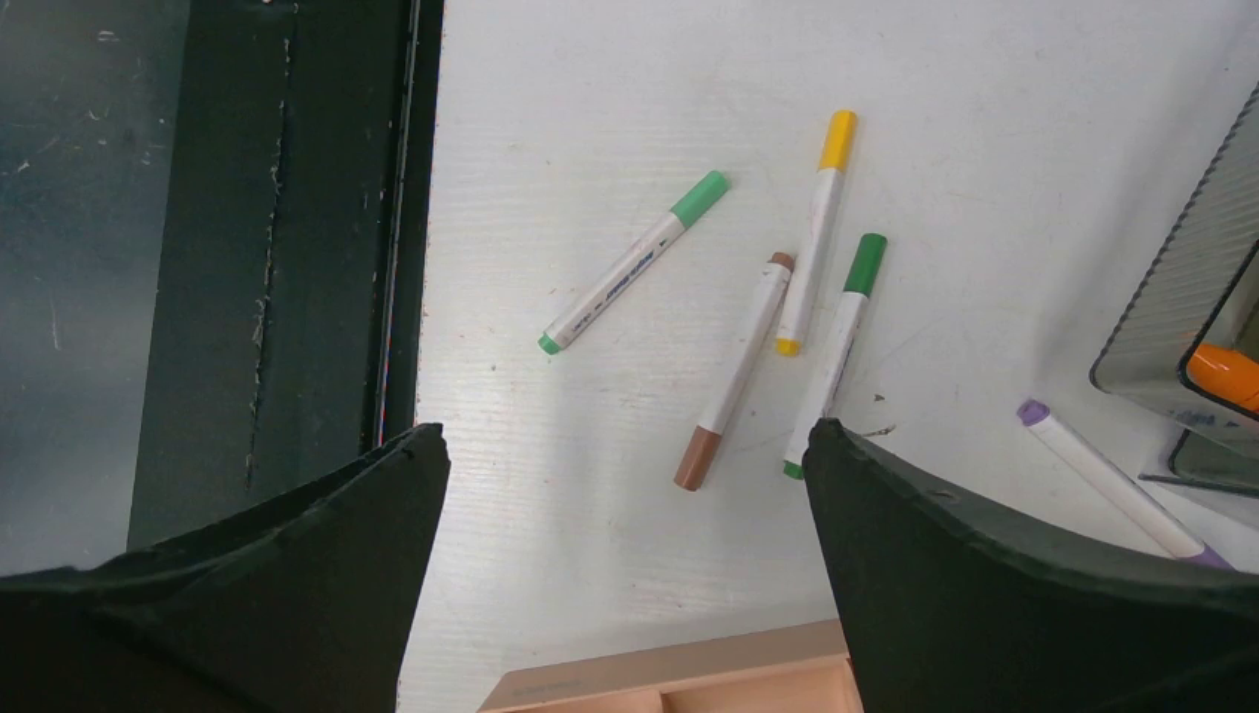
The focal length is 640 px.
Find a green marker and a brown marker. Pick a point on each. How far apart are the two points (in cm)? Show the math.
Green marker: at (701, 196), depth: about 31.8 cm
Brown marker: at (705, 438), depth: about 30.6 cm
Offset in the image plane: about 11.8 cm
Depth offset = 31.8 - 30.6 = 1.2 cm
Distance = sqrt(offset in the image plane^2 + depth offset^2) = sqrt(11.8^2 + 1.2^2) = 11.9 cm
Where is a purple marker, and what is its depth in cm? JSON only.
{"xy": [1112, 483], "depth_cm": 29.2}
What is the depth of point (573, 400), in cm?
32.5
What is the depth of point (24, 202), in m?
0.368
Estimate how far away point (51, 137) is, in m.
0.369
